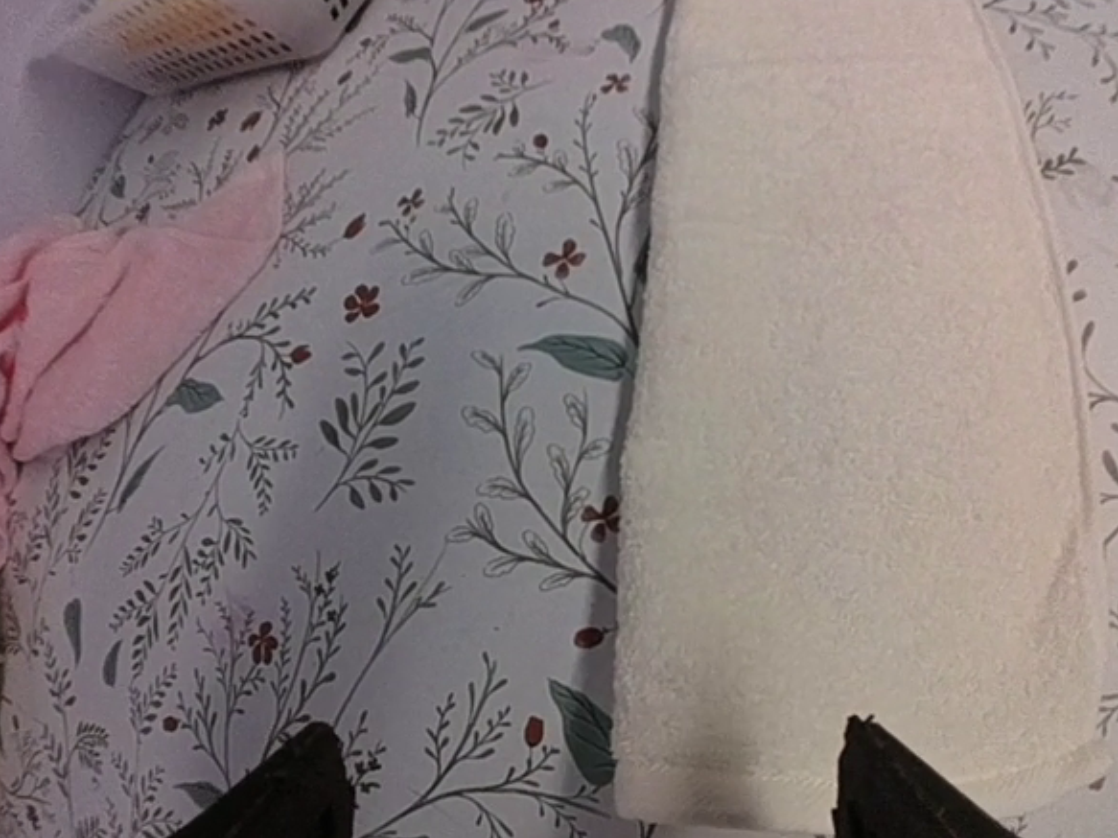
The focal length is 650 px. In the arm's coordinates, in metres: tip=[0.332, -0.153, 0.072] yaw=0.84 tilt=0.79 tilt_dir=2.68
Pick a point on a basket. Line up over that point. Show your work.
Basket: pixel (160, 39)
Going straight down, the gripper lands at: (661, 716)
Gap right in the image ~ -0.252 m
Gap up in the image ~ 0.311 m
Image right, in the arm's axes = (cos(yaw), sin(yaw)) = (cos(0.84), sin(0.84)) = (0.667, 0.745)
Image up, in the arm's axes = (-sin(yaw), cos(yaw)) = (-0.745, 0.667)
Move = gap right * image right + gap up * image up = -0.252 * (0.667, 0.745) + 0.311 * (-0.745, 0.667) = (-0.400, 0.020) m
Target = tip + move = (0.332, -0.153) + (-0.400, 0.020) = (-0.068, -0.133) m
Distance to move = sqrt((-0.400)**2 + 0.020**2) = 0.400 m
Lined up before moving (within 0.02 m)? 0.400 >= 0.02, so no
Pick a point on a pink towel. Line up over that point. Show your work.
Pink towel: pixel (91, 313)
Going straight down, the gripper lands at: (661, 716)
Gap right in the image ~ -0.265 m
Gap up in the image ~ 0.153 m
Image right, in the arm's axes = (cos(yaw), sin(yaw)) = (cos(0.84), sin(0.84)) = (0.667, 0.745)
Image up, in the arm's axes = (-sin(yaw), cos(yaw)) = (-0.745, 0.667)
Move = gap right * image right + gap up * image up = -0.265 * (0.667, 0.745) + 0.153 * (-0.745, 0.667) = (-0.291, -0.095) m
Target = tip + move = (0.332, -0.153) + (-0.291, -0.095) = (0.041, -0.248) m
Distance to move = sqrt((-0.291)**2 + (-0.095)**2) = 0.306 m
Lined up before moving (within 0.02 m)? 0.306 >= 0.02, so no
